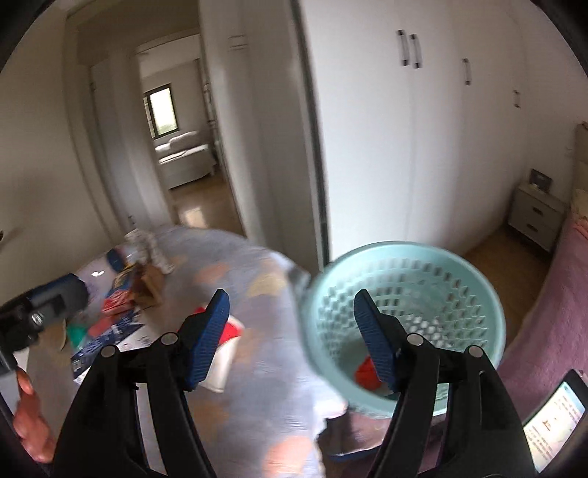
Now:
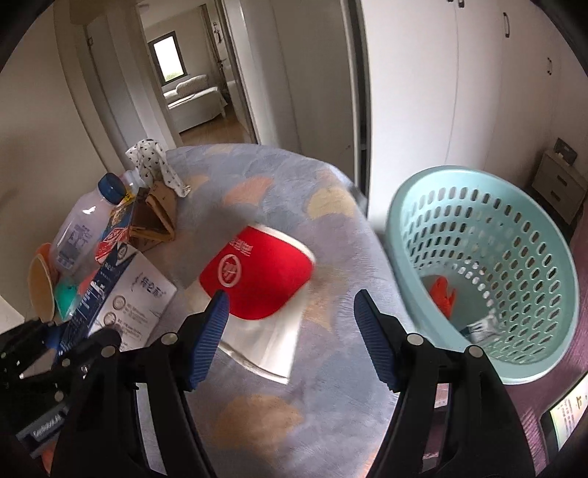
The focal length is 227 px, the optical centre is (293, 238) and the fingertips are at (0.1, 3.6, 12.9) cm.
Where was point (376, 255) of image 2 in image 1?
[286, 323]
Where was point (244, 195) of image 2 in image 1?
[209, 277]
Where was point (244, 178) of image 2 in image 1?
[210, 263]
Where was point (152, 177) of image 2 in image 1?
[146, 258]
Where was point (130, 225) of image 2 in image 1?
[130, 291]
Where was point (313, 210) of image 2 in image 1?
[251, 291]
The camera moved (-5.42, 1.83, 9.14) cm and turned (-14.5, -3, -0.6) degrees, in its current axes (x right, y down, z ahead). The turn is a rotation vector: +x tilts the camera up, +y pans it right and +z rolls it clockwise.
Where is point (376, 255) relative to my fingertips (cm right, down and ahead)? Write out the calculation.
Same point in image 1: (286, 323)
Lens distortion: small
With the camera's turn undone = (286, 323) rotated by (14.5, 3, 0.6) degrees = (297, 262)
Shift in x = 297 − 376 = -79 px
Pixels from centre = 297 − 293 = 4 px
Depth = (focal length × move right − pixels from centre × move ahead) ÷ shift = (227 × (-5.42) − 4 × 9.14) ÷ (-79) = (-1230.34 − 36.56) ÷ (-79) = -1266.9 ÷ (-79) = 16.0 cm
Right of the camera ≈ 6.2 cm
Down from the camera ≈ 1.3 cm
Offset = (right, down, depth) − fingertips = (6.2, 1.3, 16.0) − (0.1, 3.6, 12.9) = (6.1, -2.3, 3.1) cm
Between the fingers? no
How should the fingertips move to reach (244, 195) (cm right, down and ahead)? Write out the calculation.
Same point in image 1: (209, 277)
Lens distortion: too large to triangulate
Depth ≈ 22.5 cm
Right of the camera = (x − centre x) × depth ÷ focal length = (244 − 293) × 22.5 ÷ 227 = -4.9 cm
Down from the camera = (y − centre y) × depth ÷ focal length = (195 − 238) × 22.5 ÷ 227 = -4.3 cm
Offset = (right, down, depth) − fingertips = (-4.9, -4.3, 22.5) − (0.1, 3.6, 12.9) = (-5.0, -7.9, 9.6) cm
Between the fingers? no
